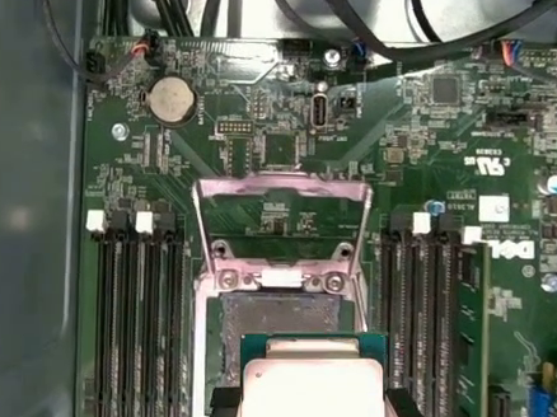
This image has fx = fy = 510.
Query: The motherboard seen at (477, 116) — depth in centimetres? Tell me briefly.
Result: In this image, the depth of the motherboard seen at (477, 116) is roughly 22.5 cm.
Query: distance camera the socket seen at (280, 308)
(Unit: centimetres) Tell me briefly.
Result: Along the camera's viewing axis, the socket seen at (280, 308) is 22.2 cm out.
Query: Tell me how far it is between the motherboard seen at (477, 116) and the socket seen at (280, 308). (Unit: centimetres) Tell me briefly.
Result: The motherboard seen at (477, 116) and the socket seen at (280, 308) are 12.3 cm apart.
